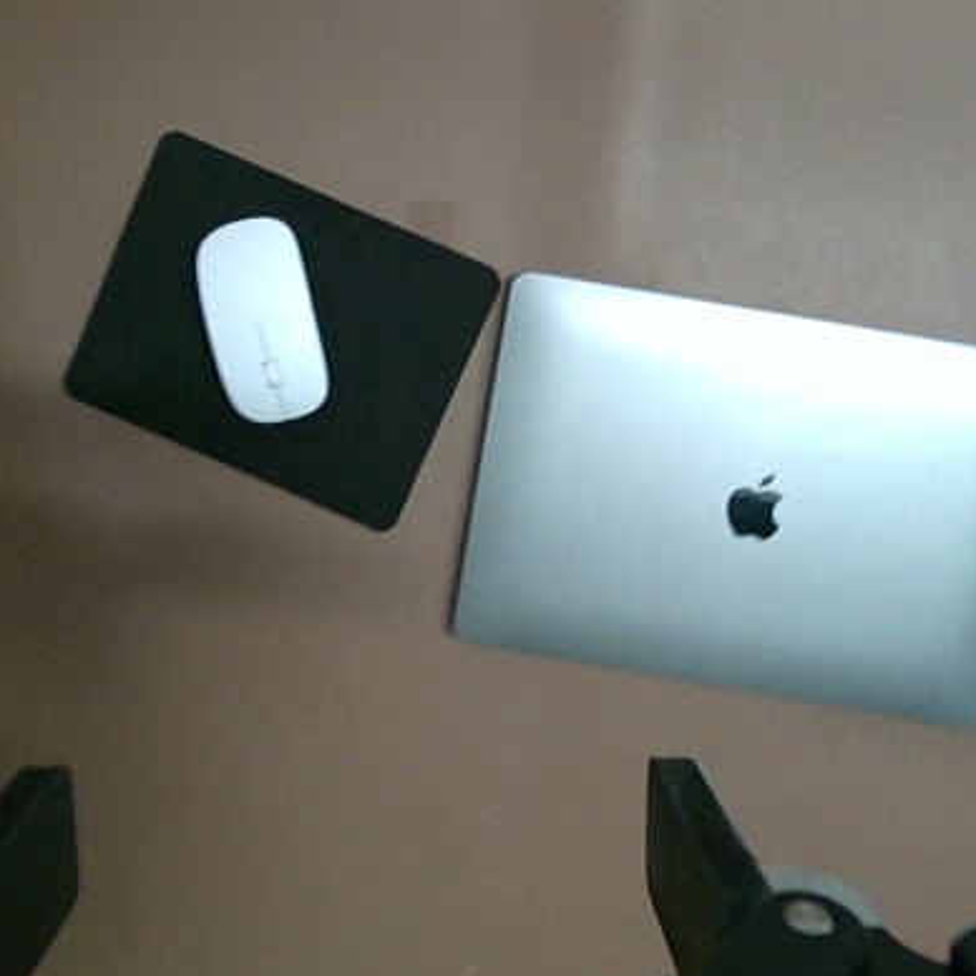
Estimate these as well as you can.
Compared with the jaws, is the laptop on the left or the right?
Right!
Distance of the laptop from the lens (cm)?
I'd estimate 53.8 cm.
